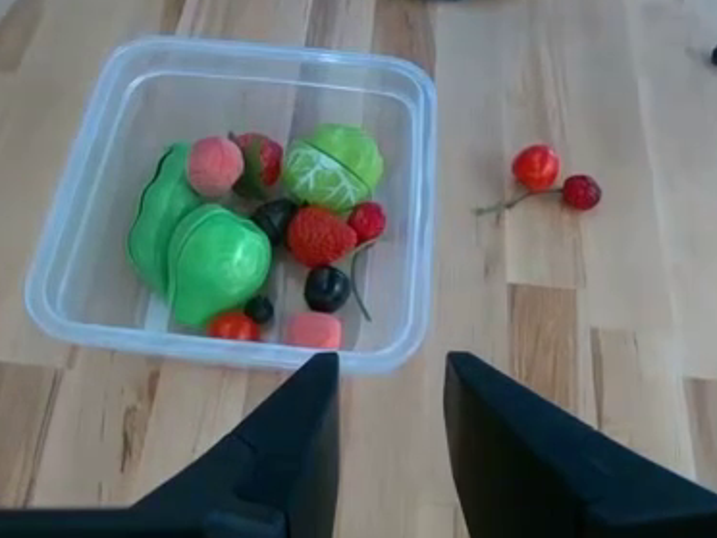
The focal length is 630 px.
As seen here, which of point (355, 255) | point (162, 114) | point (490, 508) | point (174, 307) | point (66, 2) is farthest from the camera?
point (66, 2)

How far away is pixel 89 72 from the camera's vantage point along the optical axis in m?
0.411

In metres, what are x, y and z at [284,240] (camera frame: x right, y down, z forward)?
(-0.041, -0.016, 0.341)

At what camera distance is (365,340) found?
1.085ft

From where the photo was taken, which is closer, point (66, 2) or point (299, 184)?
point (299, 184)

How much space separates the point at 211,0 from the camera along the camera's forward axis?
0.448 m

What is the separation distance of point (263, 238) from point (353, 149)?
0.234ft

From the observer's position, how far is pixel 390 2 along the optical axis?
45.5 cm

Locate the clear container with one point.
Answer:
[99,213]

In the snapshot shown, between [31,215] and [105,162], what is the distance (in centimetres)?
5.2

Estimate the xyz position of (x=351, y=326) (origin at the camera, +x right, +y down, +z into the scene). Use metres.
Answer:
(-0.004, 0.031, 0.334)

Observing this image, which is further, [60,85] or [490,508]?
[60,85]

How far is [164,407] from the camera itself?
310 millimetres

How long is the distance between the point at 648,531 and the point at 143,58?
0.409 meters

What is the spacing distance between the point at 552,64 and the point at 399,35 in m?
0.107

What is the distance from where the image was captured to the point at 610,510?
0.186 feet

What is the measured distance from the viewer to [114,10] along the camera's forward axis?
17.26 inches

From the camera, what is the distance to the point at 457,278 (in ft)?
1.152
